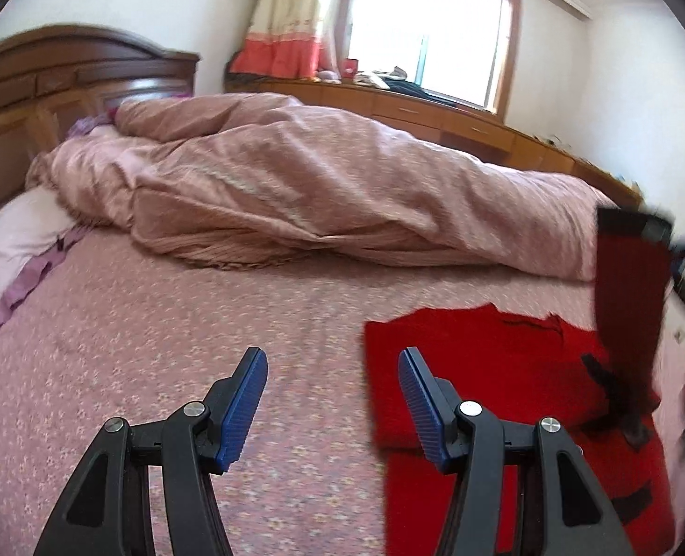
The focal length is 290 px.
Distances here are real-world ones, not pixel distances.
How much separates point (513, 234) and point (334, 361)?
345 millimetres

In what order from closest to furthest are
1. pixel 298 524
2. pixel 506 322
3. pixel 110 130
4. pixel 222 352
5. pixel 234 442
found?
pixel 234 442 < pixel 298 524 < pixel 222 352 < pixel 506 322 < pixel 110 130

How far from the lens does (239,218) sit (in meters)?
0.358

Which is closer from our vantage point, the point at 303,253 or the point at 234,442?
the point at 234,442

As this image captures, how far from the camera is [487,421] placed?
0.068 m

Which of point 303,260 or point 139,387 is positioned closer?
point 139,387

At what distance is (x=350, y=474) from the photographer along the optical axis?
19.1 centimetres

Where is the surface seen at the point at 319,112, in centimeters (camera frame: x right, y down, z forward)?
(-3.9, -29.4, 45.0)

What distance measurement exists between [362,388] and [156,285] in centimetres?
29.7

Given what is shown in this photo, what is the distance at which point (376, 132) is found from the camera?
426 mm

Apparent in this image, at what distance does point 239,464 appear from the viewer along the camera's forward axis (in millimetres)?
182

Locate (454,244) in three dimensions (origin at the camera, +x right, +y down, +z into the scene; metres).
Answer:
(0.162, -0.048, 0.392)

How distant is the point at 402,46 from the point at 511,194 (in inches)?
94.39

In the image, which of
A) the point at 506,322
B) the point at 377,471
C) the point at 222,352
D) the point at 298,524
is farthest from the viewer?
the point at 506,322

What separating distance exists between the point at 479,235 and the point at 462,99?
239.2 cm

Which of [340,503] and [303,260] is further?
[303,260]

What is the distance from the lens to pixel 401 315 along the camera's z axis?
1.165 ft

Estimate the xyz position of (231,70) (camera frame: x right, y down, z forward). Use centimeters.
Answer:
(-81.8, -157.1, 163.2)

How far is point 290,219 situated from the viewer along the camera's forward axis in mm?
377

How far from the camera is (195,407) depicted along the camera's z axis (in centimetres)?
7.2

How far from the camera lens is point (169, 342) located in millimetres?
267

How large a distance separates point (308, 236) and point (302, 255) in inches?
2.47

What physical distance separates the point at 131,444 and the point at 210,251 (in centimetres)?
34.8
